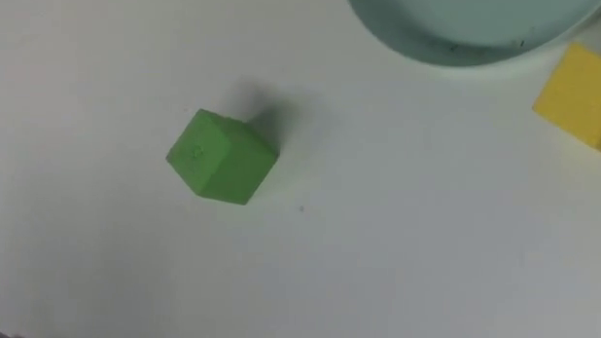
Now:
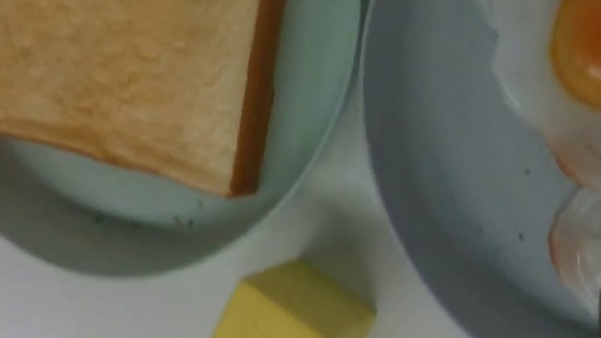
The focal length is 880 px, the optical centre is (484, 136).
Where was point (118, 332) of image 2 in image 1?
[456, 130]
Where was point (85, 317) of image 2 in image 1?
[432, 121]
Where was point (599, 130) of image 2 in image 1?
out of view
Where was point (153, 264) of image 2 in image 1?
[496, 61]
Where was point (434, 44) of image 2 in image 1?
out of view
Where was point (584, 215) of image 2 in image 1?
out of view
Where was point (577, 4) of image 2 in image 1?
out of view
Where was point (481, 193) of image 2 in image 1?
out of view
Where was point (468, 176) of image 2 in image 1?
out of view
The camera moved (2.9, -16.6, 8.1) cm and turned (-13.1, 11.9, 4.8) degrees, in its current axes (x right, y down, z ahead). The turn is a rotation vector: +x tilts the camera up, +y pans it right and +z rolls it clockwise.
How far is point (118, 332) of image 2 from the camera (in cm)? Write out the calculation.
Same point in image 1: (456, 130)
Lens distortion: small
Corrected for the turn = (456, 130) rotated by (13.1, -11.9, -4.8) degrees = (256, -68)
Parallax in y = -68 − 332 = -400 px
Pixels from centre = -68 − 136 = -204 px
Depth = (focal length × move down − pixels from centre × move ahead) / parallax = (880 × (-16.6) − (-204) × 8.1) / (-400) = (-14608 − (-1652.4)) / (-400) = -12955.6 / (-400) = 32.4 cm
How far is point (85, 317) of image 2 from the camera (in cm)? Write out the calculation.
Same point in image 1: (432, 121)
Lens distortion: small
Corrected for the turn = (432, 121) rotated by (13.1, -11.9, -4.8) degrees = (228, -77)
Parallax in y = -77 − 317 = -394 px
Pixels from centre = -77 − 136 = -213 px
Depth = (focal length × move down − pixels from centre × move ahead) / parallax = (880 × (-16.6) − (-213) × 8.1) / (-394) = (-14608 − (-1725.3)) / (-394) = -12882.7 / (-394) = 32.7 cm
